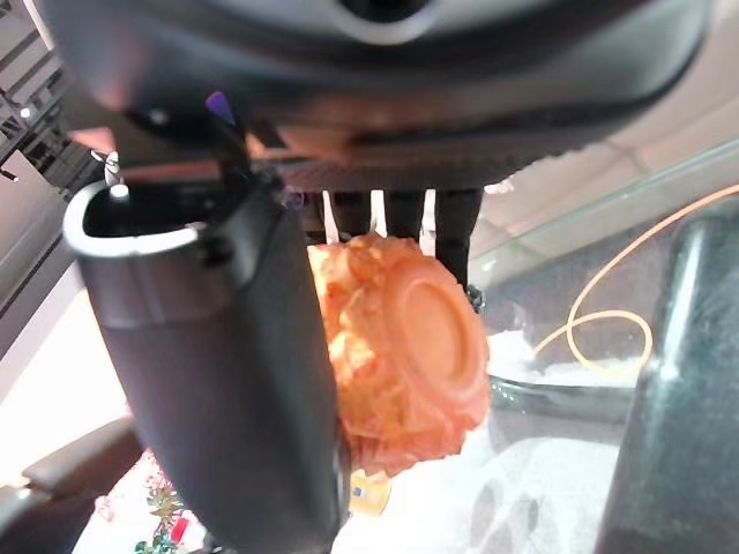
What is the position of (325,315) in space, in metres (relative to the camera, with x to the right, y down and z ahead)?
(-0.012, 0.009, 0.103)

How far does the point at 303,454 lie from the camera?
7.1 centimetres

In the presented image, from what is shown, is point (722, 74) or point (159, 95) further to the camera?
point (722, 74)

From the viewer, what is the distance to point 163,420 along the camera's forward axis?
6.1 cm

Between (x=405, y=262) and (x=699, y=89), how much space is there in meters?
0.542

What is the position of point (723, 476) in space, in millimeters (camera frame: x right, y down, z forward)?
(181, 96, 172)

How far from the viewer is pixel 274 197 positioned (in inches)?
2.27

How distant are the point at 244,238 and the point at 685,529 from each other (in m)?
0.256

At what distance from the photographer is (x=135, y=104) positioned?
49 millimetres

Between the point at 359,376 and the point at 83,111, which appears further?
the point at 359,376

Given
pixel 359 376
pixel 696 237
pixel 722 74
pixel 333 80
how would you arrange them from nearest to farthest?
1. pixel 333 80
2. pixel 359 376
3. pixel 696 237
4. pixel 722 74

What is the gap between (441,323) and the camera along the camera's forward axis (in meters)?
0.109

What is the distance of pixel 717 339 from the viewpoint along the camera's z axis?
202mm

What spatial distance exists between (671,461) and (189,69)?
27.8 centimetres

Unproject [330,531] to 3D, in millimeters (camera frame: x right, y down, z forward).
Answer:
(-9, 59, 84)

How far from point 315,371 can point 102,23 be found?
2.43 inches

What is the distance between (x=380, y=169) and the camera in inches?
2.56

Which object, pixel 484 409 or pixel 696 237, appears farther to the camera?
pixel 696 237

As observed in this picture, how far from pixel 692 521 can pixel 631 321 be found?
14.4 cm

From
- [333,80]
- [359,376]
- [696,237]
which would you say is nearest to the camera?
[333,80]

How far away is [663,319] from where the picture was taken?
23.9 centimetres

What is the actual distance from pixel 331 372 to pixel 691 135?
61.9cm

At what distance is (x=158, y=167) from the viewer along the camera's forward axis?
0.171 feet
